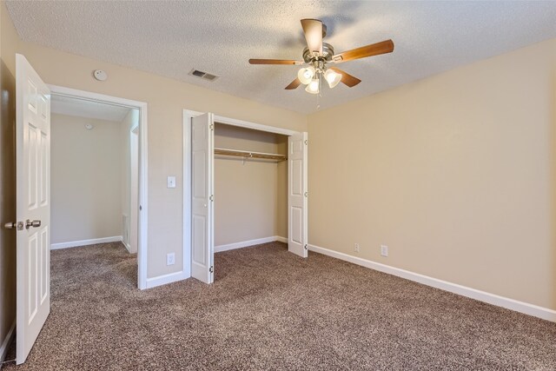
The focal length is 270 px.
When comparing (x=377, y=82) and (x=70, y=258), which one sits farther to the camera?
(x=70, y=258)

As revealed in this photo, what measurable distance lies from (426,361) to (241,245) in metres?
3.46

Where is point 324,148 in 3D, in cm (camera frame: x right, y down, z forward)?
(75, -61, 438)

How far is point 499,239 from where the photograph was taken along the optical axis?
261 centimetres

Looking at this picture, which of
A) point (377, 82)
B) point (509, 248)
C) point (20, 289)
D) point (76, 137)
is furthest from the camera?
point (76, 137)

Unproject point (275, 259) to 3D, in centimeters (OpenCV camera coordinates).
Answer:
(-3, 113, 411)

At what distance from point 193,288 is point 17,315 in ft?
5.00

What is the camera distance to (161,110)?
3119 millimetres

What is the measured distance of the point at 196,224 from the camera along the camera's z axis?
3295 mm

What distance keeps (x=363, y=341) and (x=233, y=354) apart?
97 centimetres

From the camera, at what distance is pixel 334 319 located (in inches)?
91.9

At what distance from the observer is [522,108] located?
2461 mm

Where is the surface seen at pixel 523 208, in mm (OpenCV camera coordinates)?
(2243, 206, 2463)

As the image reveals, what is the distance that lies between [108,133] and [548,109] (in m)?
6.31

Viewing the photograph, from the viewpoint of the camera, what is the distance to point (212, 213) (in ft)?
10.3

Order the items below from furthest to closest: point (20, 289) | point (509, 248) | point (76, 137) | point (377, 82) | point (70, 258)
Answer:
point (76, 137) → point (70, 258) → point (377, 82) → point (509, 248) → point (20, 289)

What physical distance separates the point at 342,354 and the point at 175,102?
306cm

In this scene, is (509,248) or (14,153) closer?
(14,153)

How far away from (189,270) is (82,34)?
262 cm

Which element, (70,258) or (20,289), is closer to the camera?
(20,289)

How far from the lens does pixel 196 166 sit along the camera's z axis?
3.29 metres

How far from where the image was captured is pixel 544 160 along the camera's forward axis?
2.35 m

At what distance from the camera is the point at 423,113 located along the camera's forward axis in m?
3.14
